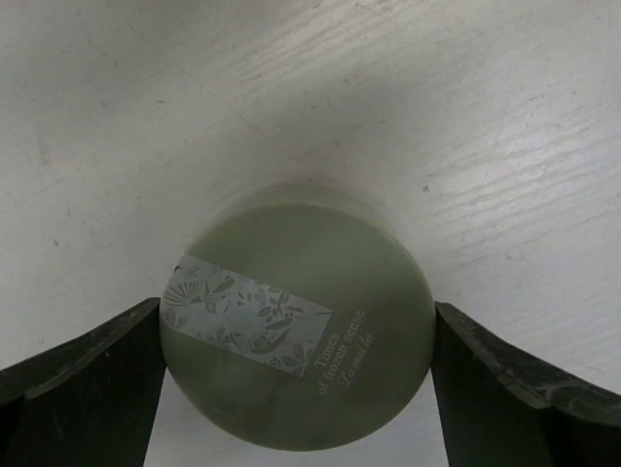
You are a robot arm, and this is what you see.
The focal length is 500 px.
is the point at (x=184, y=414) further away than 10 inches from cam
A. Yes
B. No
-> B.
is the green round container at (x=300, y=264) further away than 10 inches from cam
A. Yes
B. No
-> B.
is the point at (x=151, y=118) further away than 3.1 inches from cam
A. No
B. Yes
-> B.
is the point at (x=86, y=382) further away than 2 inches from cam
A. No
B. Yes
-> B.
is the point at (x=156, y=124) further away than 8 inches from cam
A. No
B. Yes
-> A.
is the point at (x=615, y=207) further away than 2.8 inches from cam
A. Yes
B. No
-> A.
